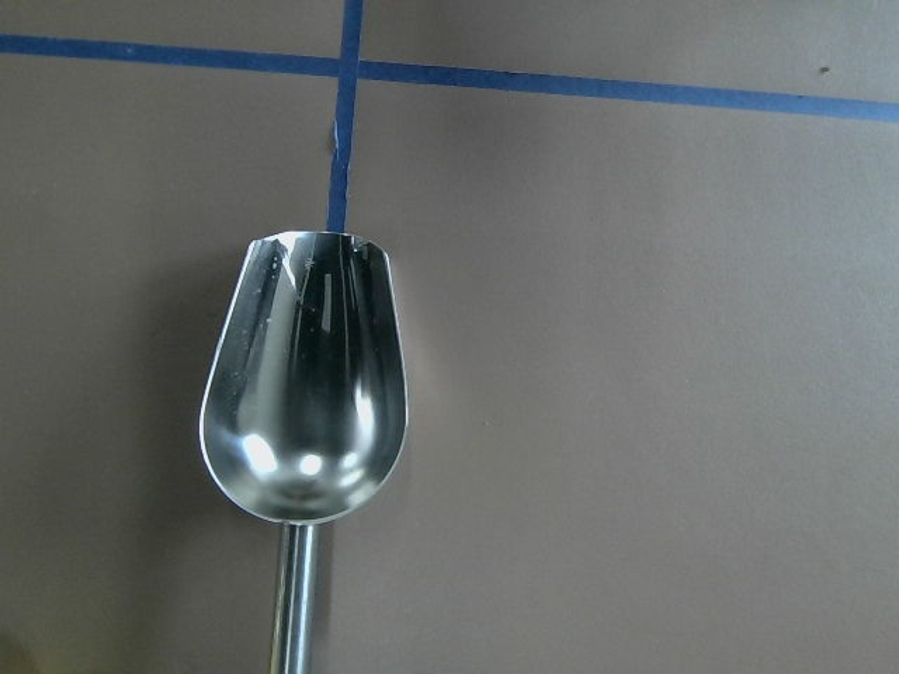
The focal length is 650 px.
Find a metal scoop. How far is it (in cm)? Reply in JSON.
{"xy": [304, 400], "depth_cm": 32.6}
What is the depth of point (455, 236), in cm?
35.6
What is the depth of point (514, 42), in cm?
35.7
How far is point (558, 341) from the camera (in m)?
0.358
